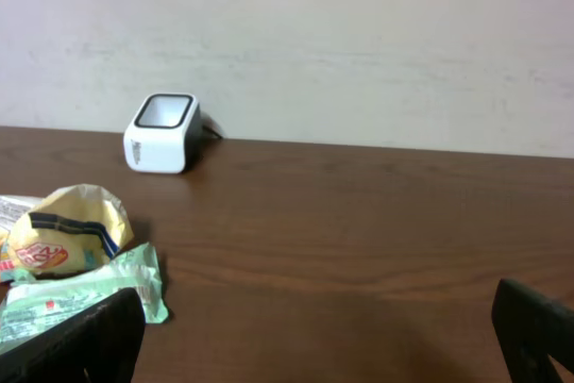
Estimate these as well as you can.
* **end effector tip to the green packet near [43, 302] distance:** 264 millimeters.
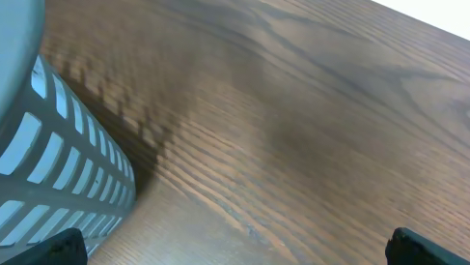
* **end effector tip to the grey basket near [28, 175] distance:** 107 millimeters.
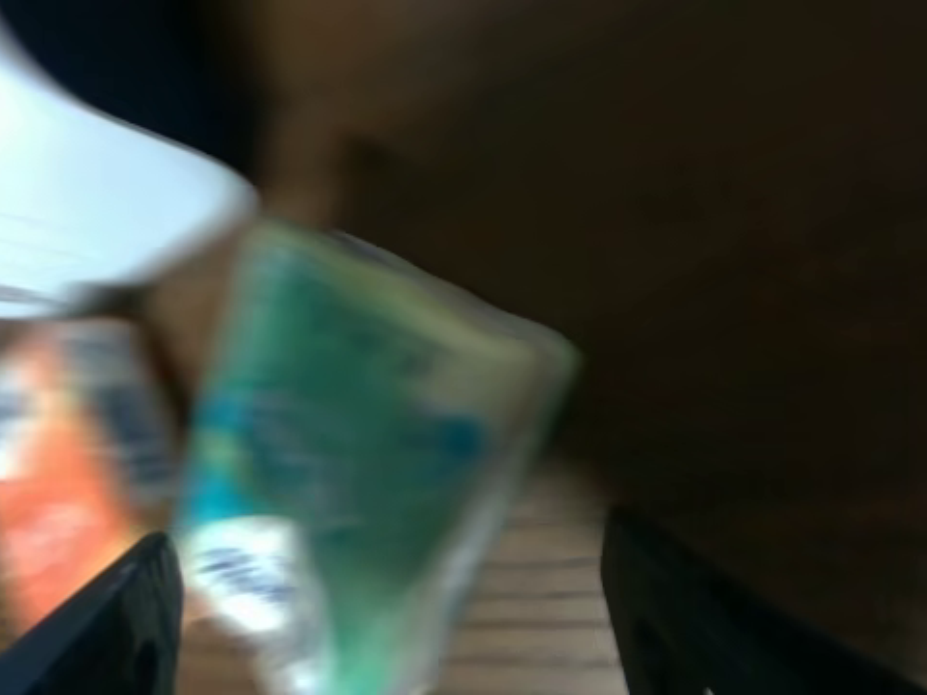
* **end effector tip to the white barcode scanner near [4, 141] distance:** 89 millimeters.
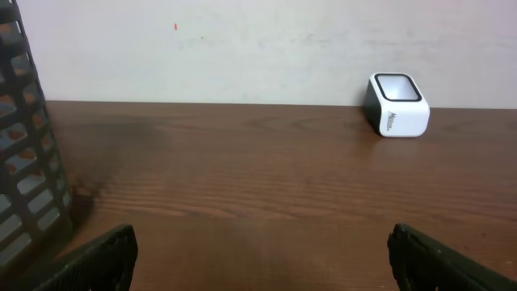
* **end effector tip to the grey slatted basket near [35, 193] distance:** 241 millimeters.
